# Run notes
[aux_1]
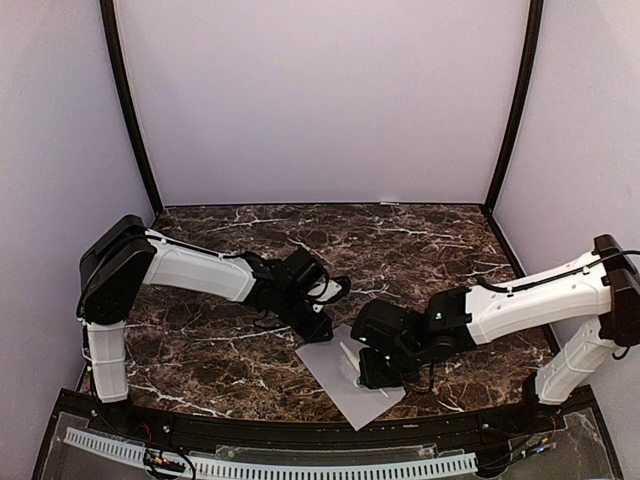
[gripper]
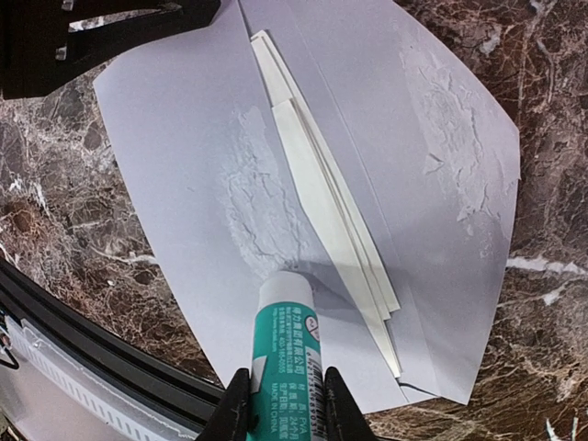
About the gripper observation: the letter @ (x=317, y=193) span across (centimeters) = 1.9
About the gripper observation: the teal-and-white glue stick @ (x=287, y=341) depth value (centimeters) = 9.1
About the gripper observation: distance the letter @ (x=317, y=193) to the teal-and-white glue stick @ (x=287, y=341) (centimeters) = 5.7
